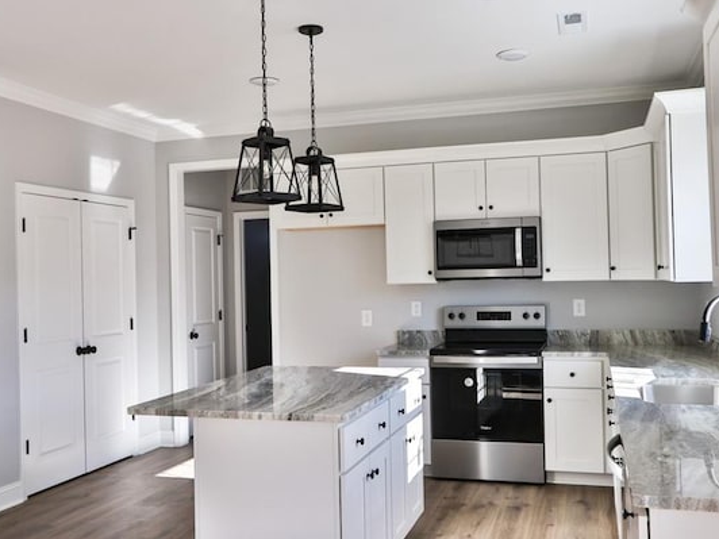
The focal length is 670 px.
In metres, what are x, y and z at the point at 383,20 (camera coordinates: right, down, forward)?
(0.12, -1.23, 3.32)

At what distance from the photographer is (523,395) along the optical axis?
14.0 ft

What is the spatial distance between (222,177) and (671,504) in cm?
574

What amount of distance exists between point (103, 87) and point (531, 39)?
2.71 m

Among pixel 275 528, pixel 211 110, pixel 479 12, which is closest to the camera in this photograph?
pixel 275 528

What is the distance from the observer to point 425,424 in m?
4.46

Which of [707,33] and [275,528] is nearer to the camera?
[707,33]

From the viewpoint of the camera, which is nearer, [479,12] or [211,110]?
[479,12]

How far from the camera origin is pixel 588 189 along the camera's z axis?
4.33 metres

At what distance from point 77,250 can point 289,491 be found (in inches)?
117

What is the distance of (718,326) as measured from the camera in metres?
3.91

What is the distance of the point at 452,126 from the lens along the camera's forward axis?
4936mm

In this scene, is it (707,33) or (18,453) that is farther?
(18,453)

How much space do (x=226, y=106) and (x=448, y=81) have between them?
5.32ft

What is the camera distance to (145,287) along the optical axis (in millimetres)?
5459

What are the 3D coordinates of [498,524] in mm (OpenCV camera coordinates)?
(753, 1387, 3638)

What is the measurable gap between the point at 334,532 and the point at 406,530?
2.81ft

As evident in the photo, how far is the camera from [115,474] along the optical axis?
15.9 feet

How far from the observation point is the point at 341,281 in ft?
17.2

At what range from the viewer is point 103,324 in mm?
5006

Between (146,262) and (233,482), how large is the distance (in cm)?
323

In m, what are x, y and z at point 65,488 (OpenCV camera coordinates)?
(-1.97, 1.47, 4.54)

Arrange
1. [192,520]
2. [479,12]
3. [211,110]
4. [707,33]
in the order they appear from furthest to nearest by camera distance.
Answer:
[211,110] > [192,520] > [479,12] > [707,33]
